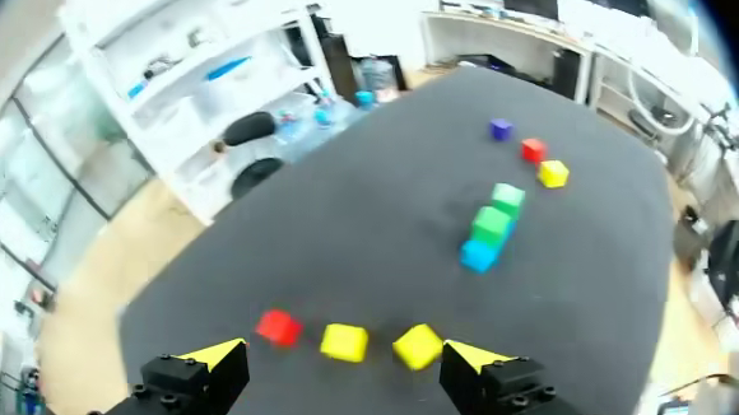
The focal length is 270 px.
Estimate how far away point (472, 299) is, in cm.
26.7
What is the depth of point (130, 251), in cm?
186.2
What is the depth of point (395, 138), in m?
0.468
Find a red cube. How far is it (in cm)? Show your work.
Pixel: (278, 329)
Endpoints: (262, 315), (297, 341)
Span in the image = sqrt((297 - 262)^2 + (341 - 315)^2) = 44 px
Physical span ≈ 4.9 cm
Depth = focal length * physical span / span in the image = 270 * 4.9 / 44 = 30.1 cm
